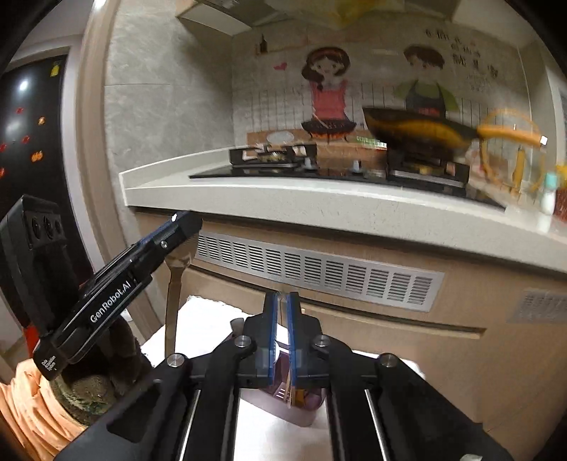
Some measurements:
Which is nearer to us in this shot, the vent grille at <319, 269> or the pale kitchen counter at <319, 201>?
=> That would be the pale kitchen counter.
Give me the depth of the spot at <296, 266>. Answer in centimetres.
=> About 37.8 cm.
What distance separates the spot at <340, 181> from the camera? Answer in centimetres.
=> Approximately 32.2 cm.
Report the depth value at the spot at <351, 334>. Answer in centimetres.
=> About 39.1 cm.
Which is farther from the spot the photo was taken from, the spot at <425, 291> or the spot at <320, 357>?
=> the spot at <425, 291>
